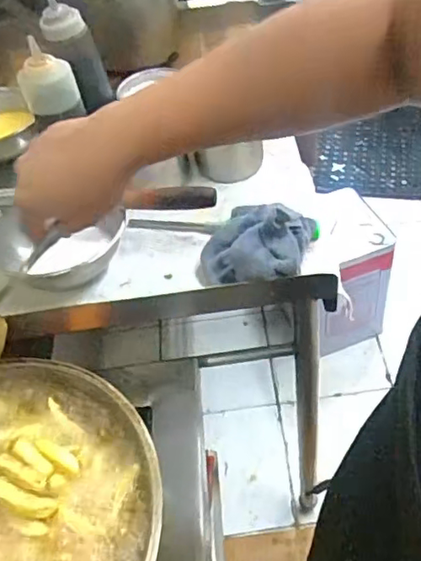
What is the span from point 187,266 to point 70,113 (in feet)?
0.873

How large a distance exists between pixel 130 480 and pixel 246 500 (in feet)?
2.918

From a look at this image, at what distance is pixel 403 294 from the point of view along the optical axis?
2.205 meters

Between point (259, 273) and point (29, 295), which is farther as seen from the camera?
point (29, 295)

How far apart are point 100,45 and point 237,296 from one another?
2.482ft

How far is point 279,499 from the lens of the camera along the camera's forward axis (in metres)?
1.389

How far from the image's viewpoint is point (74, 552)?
0.534 meters

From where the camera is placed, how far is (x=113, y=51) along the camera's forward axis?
3.895 feet

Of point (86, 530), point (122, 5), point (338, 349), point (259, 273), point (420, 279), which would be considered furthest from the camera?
point (420, 279)

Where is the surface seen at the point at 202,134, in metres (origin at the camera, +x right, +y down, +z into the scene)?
(-0.004, -0.096, 0.365)

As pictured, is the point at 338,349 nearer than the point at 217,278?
No

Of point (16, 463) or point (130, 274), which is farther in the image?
point (130, 274)

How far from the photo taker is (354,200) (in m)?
1.539

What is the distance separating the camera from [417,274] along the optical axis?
218.6 centimetres

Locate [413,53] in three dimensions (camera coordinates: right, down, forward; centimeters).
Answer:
(13.0, -14.6, 34.5)

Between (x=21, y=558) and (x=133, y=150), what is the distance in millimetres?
382

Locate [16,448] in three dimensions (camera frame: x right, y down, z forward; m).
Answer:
(-0.185, 0.159, 0.585)

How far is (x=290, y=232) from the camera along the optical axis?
70.2 cm

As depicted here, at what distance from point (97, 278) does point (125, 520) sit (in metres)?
0.309

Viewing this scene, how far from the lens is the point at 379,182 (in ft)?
6.790

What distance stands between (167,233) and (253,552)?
0.825 m

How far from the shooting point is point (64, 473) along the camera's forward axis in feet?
1.870

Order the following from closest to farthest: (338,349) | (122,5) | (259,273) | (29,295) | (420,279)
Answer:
(259,273) < (29,295) < (122,5) < (338,349) < (420,279)
